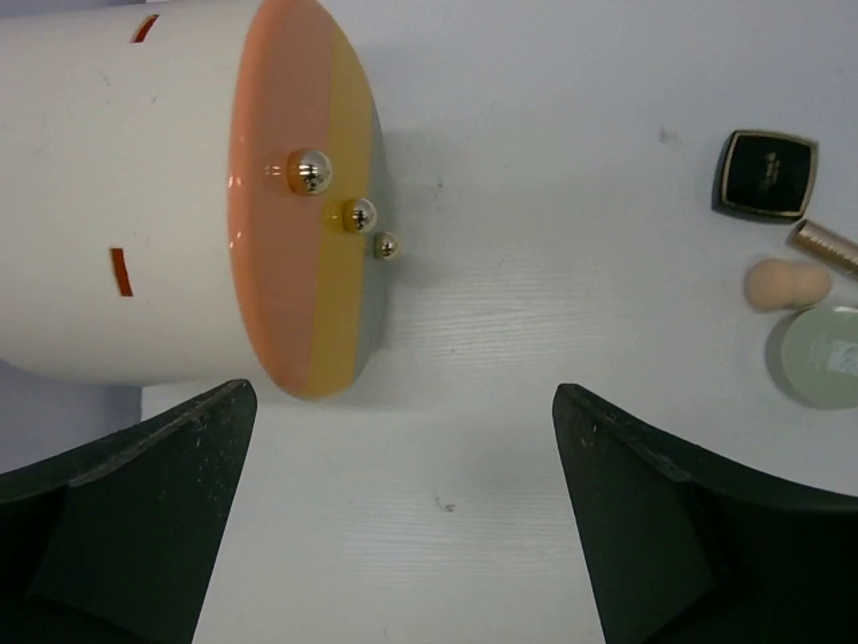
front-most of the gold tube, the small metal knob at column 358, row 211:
small metal knob
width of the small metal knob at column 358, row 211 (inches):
1
